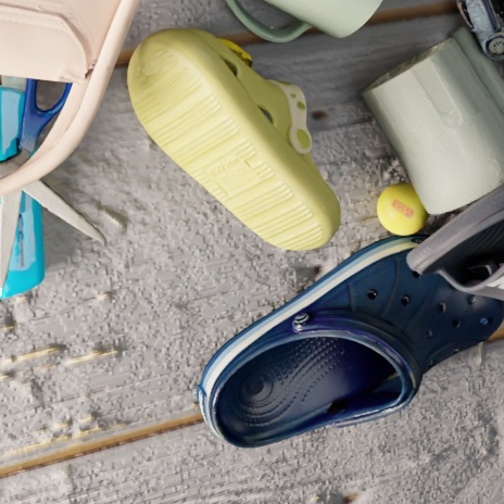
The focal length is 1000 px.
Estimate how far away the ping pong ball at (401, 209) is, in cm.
76.3
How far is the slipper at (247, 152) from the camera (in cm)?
69.3
